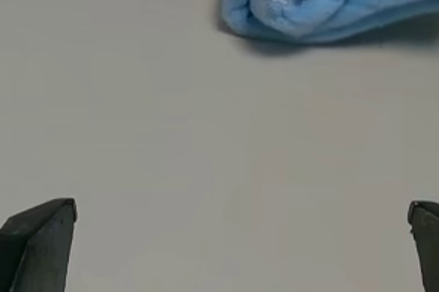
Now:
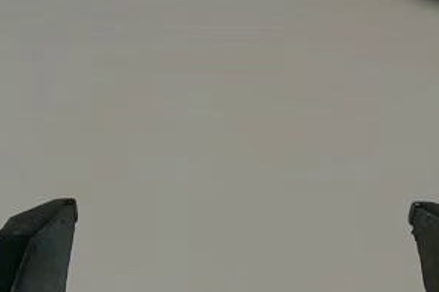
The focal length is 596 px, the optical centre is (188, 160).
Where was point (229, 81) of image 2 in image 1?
[417, 105]
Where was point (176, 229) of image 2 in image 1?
[345, 242]
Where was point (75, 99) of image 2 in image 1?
[257, 93]
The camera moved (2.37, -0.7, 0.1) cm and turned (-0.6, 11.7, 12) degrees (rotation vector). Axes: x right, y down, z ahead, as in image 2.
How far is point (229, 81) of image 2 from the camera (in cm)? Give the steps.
Match in image 1: (417, 105)
Lens distortion: small
With the camera's turn undone = (417, 105) rotated by (0.6, -11.7, -12) degrees = (271, 70)
Shift in x = 271 − 229 = 42 px
Pixels from centre = 271 − 188 = 83 px
Depth = (focal length × move right − pixels from centre × move ahead) ÷ shift = (596 × 2.37 − 83 × 0.1) ÷ 42 = (1412.52 − 8.3) ÷ 42 = 1404.22 ÷ 42 = 33.4 cm
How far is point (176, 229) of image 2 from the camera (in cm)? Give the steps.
Match in image 1: (345, 242)
Lens distortion: small
With the camera's turn undone = (345, 242) rotated by (0.6, -11.7, -12) degrees = (233, 212)
Shift in x = 233 − 176 = 57 px
Pixels from centre = 233 − 188 = 45 px
Depth = (focal length × move right − pixels from centre × move ahead) ÷ shift = (596 × 2.37 − 45 × 0.1) ÷ 57 = (1412.52 − 4.5) ÷ 57 = 1408.02 ÷ 57 = 24.7 cm
